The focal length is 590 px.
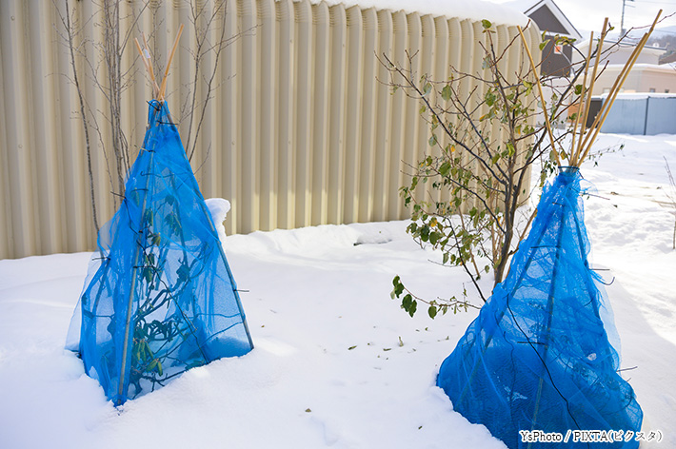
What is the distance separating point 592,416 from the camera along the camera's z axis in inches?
80.4

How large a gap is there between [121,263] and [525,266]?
160 centimetres

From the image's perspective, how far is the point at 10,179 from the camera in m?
4.06

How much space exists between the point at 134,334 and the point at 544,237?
1.65 metres

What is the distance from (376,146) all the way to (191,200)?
3300 millimetres

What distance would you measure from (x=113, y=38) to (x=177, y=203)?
1644 millimetres

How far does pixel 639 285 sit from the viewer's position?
402cm

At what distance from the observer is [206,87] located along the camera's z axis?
472 centimetres

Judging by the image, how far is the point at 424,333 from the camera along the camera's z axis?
3311 mm

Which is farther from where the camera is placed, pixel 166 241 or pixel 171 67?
pixel 171 67

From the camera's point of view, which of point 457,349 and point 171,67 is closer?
point 457,349

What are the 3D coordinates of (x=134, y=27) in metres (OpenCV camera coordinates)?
(-1.48, -1.44, 4.34)

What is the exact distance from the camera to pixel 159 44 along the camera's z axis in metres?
4.48

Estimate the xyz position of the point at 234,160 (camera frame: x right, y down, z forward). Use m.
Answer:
(-0.85, -0.53, 4.87)

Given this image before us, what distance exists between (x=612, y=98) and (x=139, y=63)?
3357 millimetres

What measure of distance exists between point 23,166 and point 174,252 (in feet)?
7.05

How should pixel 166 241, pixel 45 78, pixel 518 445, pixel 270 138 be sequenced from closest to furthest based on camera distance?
pixel 518 445
pixel 166 241
pixel 45 78
pixel 270 138

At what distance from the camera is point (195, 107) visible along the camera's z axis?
470cm

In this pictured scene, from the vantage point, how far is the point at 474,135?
5.93m

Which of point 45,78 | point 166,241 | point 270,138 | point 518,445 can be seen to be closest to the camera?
point 518,445

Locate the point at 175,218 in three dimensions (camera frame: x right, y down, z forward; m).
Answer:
(-0.70, -0.03, 2.56)

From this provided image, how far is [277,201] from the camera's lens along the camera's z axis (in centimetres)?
518
